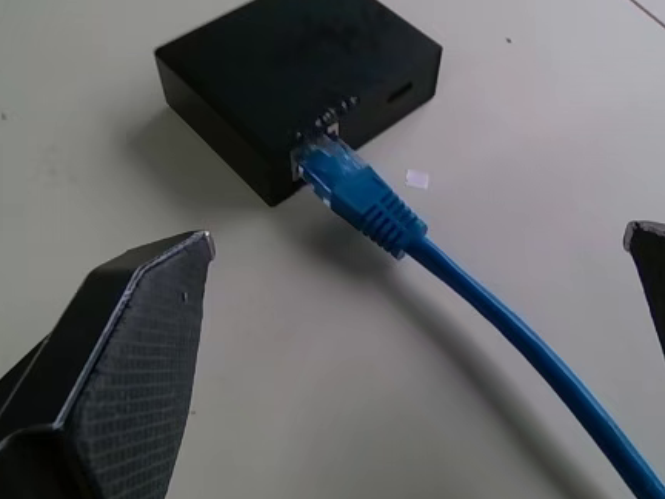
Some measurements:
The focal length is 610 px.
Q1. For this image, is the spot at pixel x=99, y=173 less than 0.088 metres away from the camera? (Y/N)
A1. N

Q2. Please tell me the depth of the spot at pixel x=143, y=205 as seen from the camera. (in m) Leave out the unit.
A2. 0.16

